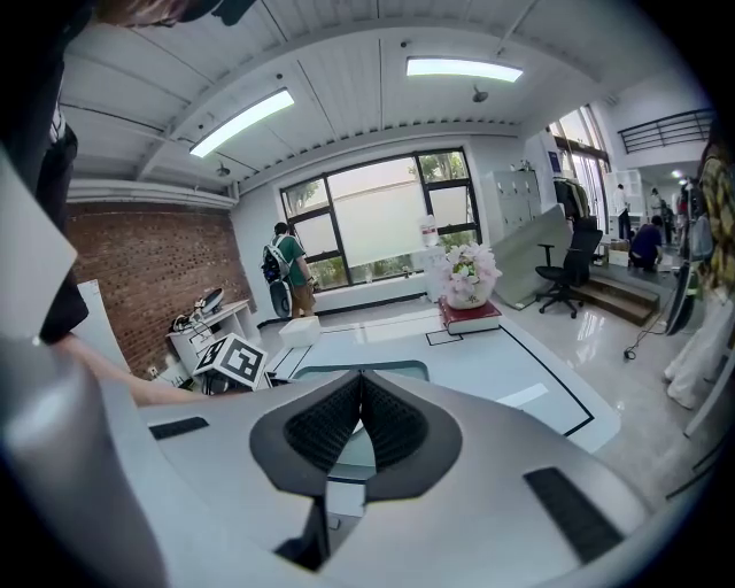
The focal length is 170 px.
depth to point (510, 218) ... 7 ft
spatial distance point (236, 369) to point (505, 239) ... 10 ft
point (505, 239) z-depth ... 7 ft
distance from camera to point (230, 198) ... 8 ft
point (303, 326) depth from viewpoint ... 2 ft
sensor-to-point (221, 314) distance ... 6 ft
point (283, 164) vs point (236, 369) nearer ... Point (236, 369)
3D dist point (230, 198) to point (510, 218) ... 16 ft
